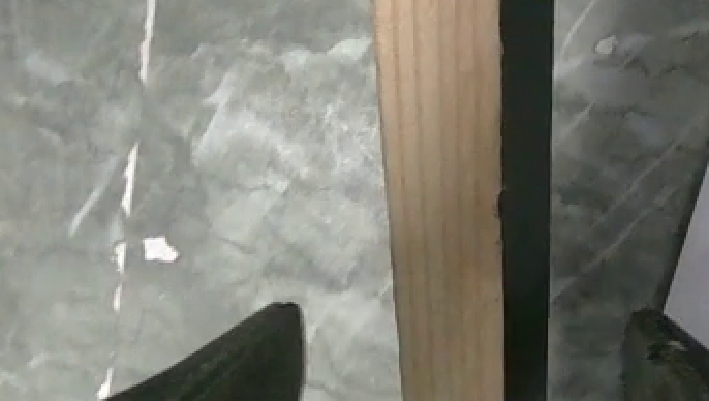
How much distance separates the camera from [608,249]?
149 millimetres

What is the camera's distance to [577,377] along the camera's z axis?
6.29 inches

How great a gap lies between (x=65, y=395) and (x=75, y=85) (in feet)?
0.26

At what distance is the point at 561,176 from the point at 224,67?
0.220 feet

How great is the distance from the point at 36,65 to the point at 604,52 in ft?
0.39

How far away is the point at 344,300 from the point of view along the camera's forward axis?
0.588 feet

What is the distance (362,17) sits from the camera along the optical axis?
0.16 m

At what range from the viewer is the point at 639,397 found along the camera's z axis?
12.2 centimetres

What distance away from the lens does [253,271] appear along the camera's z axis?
0.615ft

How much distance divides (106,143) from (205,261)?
0.03m

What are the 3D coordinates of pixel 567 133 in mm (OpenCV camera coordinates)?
(36, -11, 146)

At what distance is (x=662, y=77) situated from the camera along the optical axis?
136mm

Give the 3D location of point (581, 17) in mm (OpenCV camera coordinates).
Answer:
(36, -29, 138)

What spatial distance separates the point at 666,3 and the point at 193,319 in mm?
119

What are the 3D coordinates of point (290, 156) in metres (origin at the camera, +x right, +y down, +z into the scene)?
(-0.011, -0.008, 0.174)

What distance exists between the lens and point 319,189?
0.17 m

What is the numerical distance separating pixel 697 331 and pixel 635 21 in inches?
2.09

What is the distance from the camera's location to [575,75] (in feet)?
0.47
